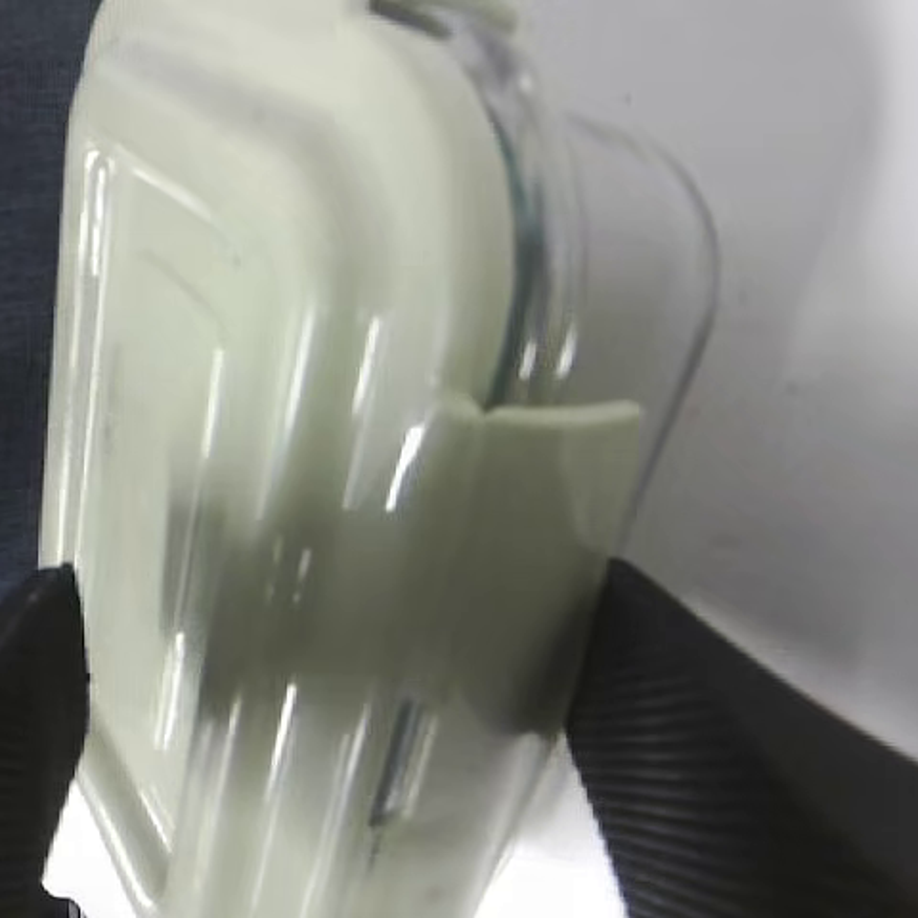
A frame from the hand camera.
Where is the lid at <293, 480> vertically relative to where my hand is pointing, in the wrist camera image (centimetres)?
Answer:
2.4 centimeters up.
Give me the side offset to the lid at <293, 480>, measured from the fingertips. [centimetres]
Answer:
0.3 centimeters left.
